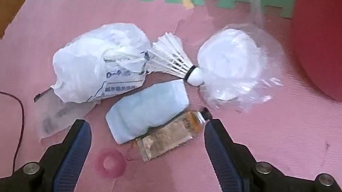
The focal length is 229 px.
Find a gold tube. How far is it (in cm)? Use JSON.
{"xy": [170, 138], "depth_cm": 30.8}
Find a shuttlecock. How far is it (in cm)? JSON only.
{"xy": [175, 59], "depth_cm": 32.4}
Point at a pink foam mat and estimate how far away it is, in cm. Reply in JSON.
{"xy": [315, 149], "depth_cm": 23.1}
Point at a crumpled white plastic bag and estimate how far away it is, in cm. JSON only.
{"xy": [92, 68], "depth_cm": 34.4}
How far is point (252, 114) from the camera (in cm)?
28.7
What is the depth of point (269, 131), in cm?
26.8
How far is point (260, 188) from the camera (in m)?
0.067
